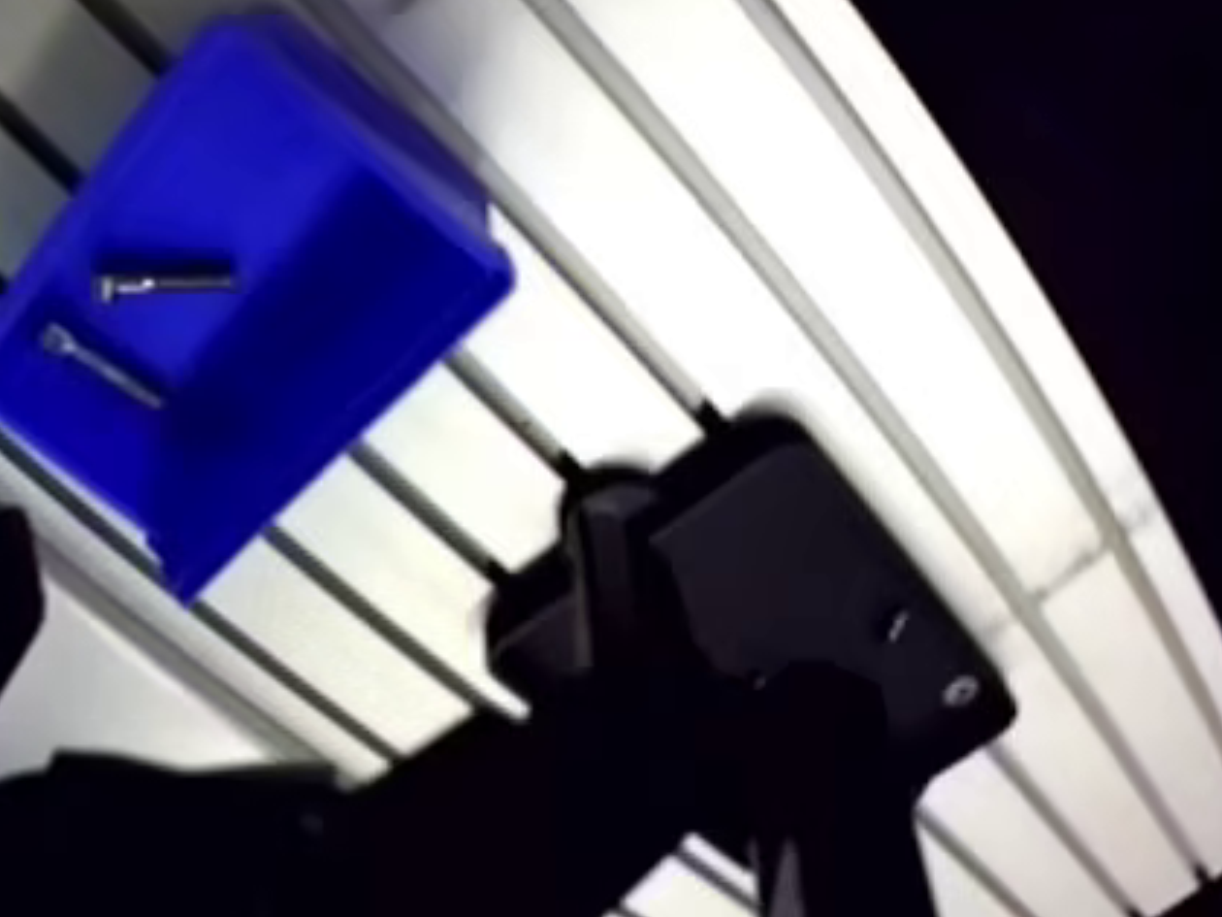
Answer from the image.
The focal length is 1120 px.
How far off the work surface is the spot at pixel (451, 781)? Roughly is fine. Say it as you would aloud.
Twenty-seven centimetres
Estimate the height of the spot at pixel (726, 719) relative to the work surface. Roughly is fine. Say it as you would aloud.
Twenty-five centimetres
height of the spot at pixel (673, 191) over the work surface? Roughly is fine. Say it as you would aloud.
Zero centimetres
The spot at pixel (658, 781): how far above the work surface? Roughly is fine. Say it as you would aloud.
Twenty-six centimetres
